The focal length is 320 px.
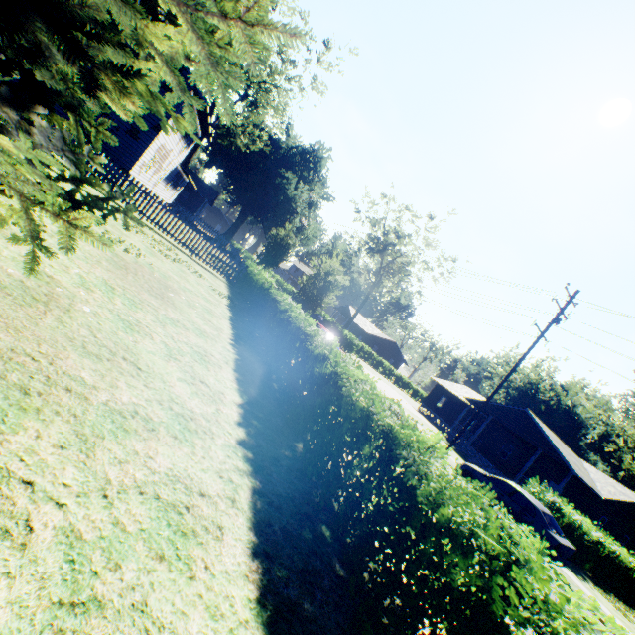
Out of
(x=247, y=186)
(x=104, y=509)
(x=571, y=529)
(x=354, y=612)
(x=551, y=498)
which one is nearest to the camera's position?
(x=104, y=509)

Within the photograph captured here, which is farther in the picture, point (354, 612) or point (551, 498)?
point (551, 498)

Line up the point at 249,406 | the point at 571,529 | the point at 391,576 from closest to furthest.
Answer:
the point at 391,576, the point at 249,406, the point at 571,529

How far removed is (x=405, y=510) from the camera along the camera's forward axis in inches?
142

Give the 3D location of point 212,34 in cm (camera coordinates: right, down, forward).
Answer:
(-160, -434, 486)

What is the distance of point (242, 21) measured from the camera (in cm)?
269

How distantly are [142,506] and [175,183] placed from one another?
121 ft

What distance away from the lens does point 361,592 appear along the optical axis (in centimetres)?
334

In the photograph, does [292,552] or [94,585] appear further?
[292,552]

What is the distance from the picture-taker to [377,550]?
3395mm

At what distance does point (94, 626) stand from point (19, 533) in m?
0.74

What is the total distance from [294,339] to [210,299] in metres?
5.14

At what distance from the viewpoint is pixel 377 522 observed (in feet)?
11.8

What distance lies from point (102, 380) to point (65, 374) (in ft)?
1.30

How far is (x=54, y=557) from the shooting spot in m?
2.02

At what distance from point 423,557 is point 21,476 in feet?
11.1

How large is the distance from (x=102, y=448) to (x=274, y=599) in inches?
81.9

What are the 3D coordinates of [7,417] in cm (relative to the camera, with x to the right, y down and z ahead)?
(-254, 82, 260)

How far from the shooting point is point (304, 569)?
341 cm

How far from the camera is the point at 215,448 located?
4168 mm

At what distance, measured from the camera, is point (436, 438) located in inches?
180

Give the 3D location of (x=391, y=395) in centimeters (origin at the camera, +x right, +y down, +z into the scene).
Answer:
(741, 781, 3184)

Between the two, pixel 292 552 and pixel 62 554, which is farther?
pixel 292 552
